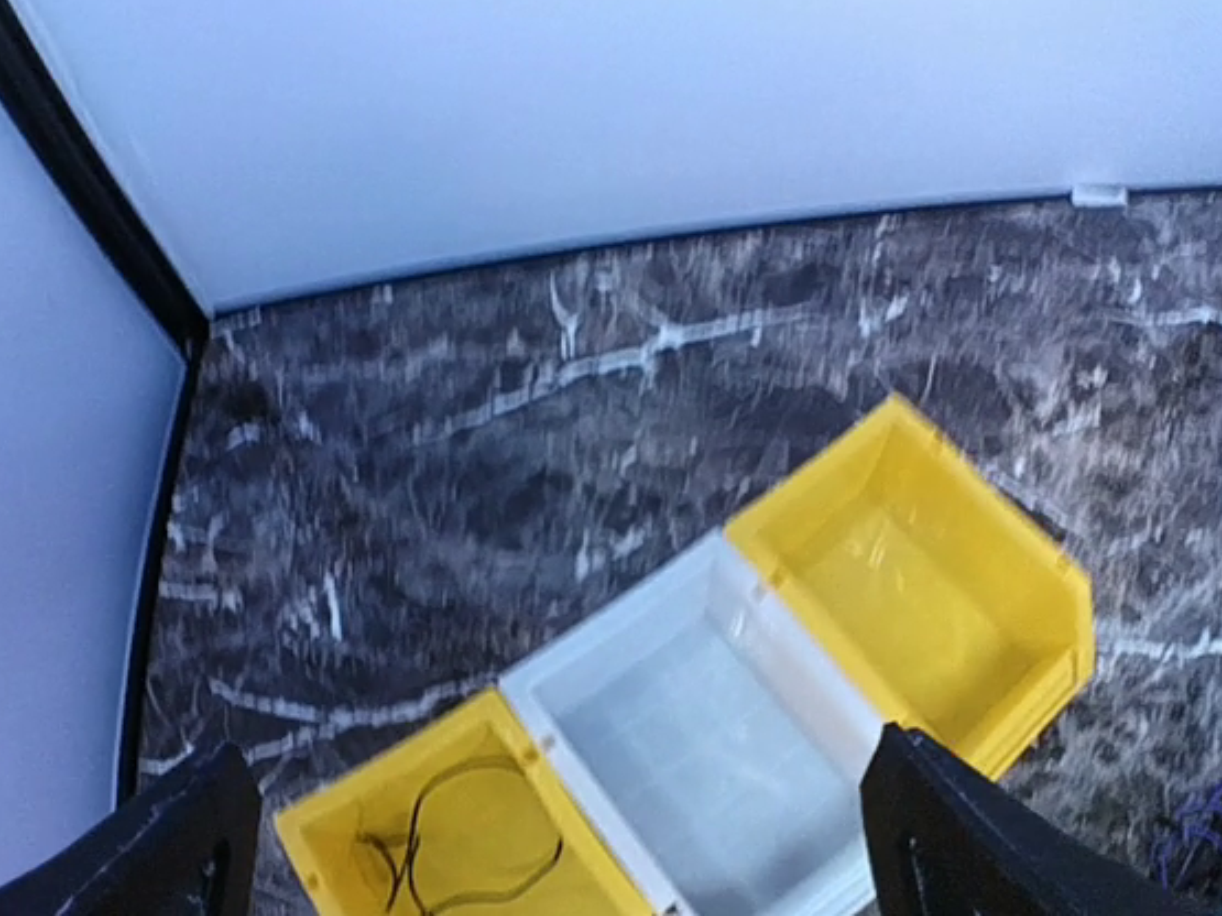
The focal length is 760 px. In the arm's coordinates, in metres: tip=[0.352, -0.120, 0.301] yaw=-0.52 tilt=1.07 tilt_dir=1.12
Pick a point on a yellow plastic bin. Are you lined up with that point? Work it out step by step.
Yellow plastic bin: pixel (947, 606)
Going straight down, the gripper lands at: (623, 848)
Offset right in the picture ≈ 0.182 m
Offset up in the picture ≈ 0.111 m
Picture right, in the arm's axes = (cos(yaw), sin(yaw)) = (cos(-0.52), sin(-0.52)) = (0.868, -0.497)
Picture up, in the arm's axes = (-sin(yaw), cos(yaw)) = (0.497, 0.868)
Move = offset right × picture right + offset up × picture up = 0.182 × (0.868, -0.497) + 0.111 × (0.497, 0.868) = (0.213, 0.006) m
New position = tip + move = (0.352, -0.120) + (0.213, 0.006) = (0.565, -0.114) m
Distance to move = √(0.213² + 0.006²) = 0.213 m
Lined up (within 0.02 m)? 0.213 ≥ 0.02, so no
